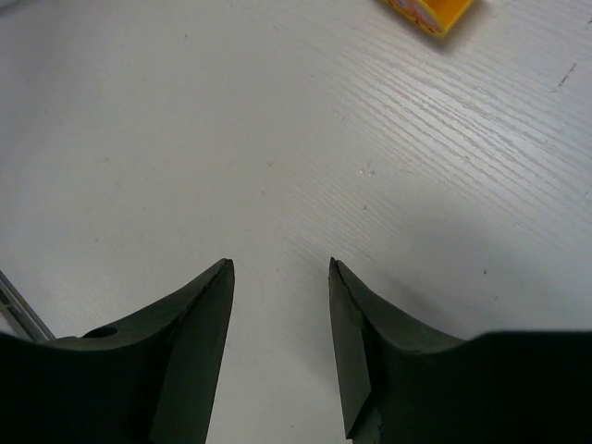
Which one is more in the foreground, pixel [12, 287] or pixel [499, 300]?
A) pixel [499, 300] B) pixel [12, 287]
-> A
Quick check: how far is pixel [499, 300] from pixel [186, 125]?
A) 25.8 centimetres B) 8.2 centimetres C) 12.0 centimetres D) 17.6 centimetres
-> A
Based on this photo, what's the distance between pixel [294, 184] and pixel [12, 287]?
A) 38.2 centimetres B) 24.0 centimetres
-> A
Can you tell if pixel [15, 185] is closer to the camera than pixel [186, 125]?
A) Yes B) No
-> B
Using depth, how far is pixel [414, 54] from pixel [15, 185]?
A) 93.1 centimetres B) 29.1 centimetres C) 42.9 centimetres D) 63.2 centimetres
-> C
